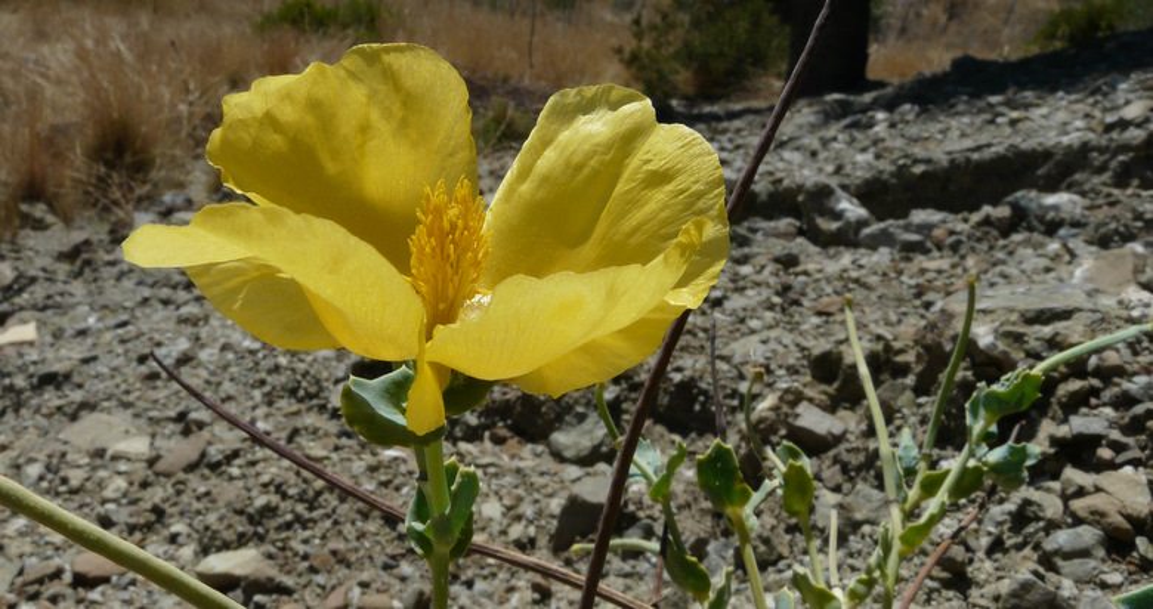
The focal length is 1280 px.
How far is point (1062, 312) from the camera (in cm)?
34.1
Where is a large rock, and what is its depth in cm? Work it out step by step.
Position in the image: (241, 571)
Endpoints: (195, 566), (286, 580)
Span in pixels = √((286 - 195)² + (580 - 566)²) = 92 px
Actual span ≈ 2.4 cm
Depth = focal length × actual span / span in pixels = 1280 × 2.4 / 92 = 33.4 cm
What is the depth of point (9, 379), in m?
0.460
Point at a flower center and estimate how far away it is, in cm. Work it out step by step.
Position in the image: (448, 252)
Endpoints: (430, 337), (461, 178)
Span in pixels = √((461 - 430)² + (337 - 178)²) = 162 px
Actual span ≈ 2.2 cm
Depth = focal length × actual span / span in pixels = 1280 × 2.2 / 162 = 17.4 cm
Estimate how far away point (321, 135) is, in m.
0.181
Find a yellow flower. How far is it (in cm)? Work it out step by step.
Position in the image: (435, 240)
Endpoints: (138, 231), (728, 253)
Span in pixels = √((728 - 138)² + (253 - 231)²) = 590 px
Actual span ≈ 8.1 cm
Depth = focal length × actual span / span in pixels = 1280 × 8.1 / 590 = 17.6 cm
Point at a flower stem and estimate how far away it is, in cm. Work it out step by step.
Position in the image: (883, 450)
Endpoints: (850, 296), (892, 603)
Span in pixels = √((892 - 850)² + (603 - 296)²) = 310 px
Actual span ≈ 6.0 cm
Depth = focal length × actual span / span in pixels = 1280 × 6.0 / 310 = 24.8 cm
